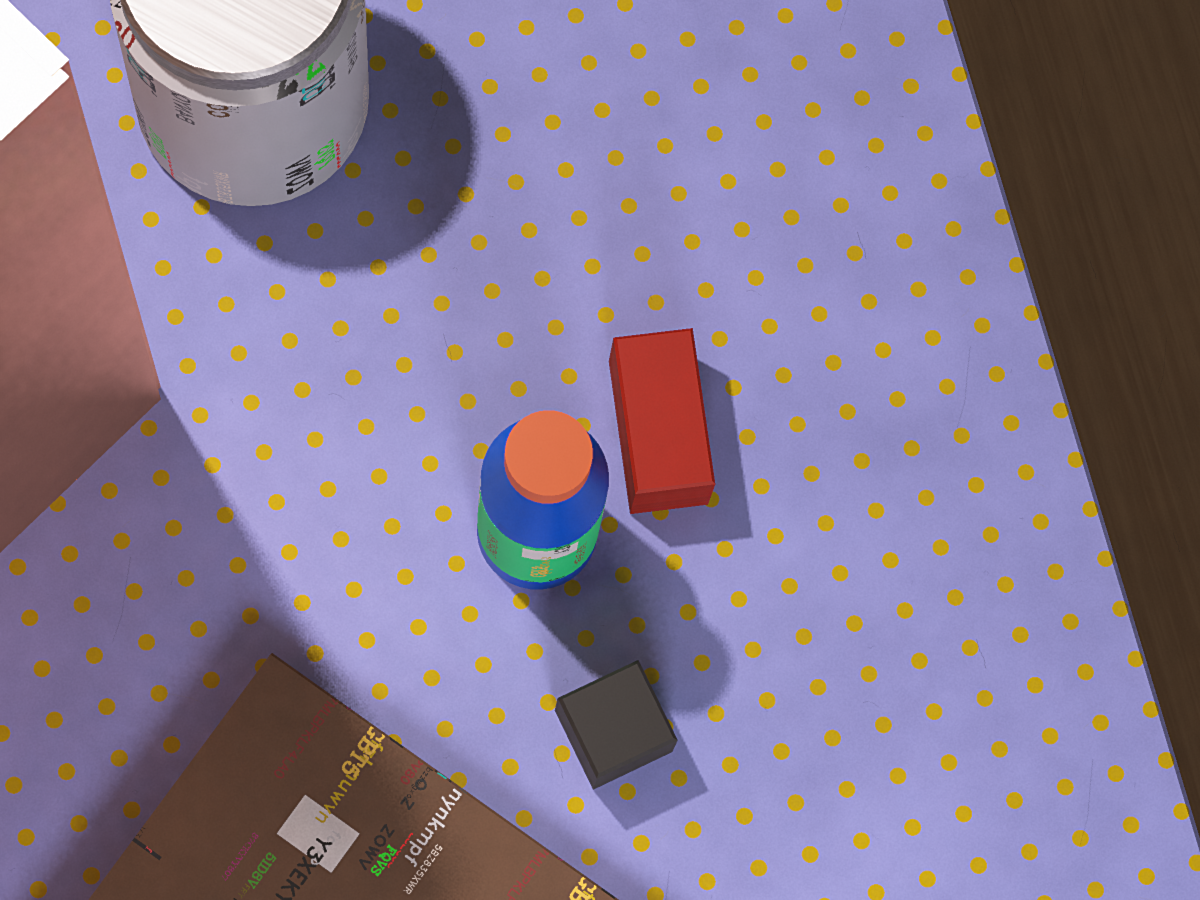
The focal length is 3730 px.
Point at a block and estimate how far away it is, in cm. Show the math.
Location: (661, 421)
Endpoints: (649, 333), (673, 508)
Size in the image = √((673 - 649)² + (508 - 333)²) = 177 px
Real size ≈ 6.7 cm
Depth = focal length · real size / size in the image = 3730 · 6.7 / 177 = 141.2 cm
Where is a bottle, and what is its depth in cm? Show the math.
Location: (541, 500)
Endpoints: (480, 487), (602, 512)
Size in the image = √((602 - 480)² + (512 - 487)²) = 125 px
Real size ≈ 4.3 cm
Depth = focal length · real size / size in the image = 3730 · 4.3 / 125 = 128.3 cm
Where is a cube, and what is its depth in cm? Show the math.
Location: (615, 724)
Endpoints: (594, 680), (636, 768)
Size in the image = √((636 - 594)² + (768 - 680)²) = 98 px
Real size ≈ 3.6 cm
Depth = focal length · real size / size in the image = 3730 · 3.6 / 98 = 137.0 cm
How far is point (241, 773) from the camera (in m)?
1.365
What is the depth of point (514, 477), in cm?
127.4
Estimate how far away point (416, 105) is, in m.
1.440
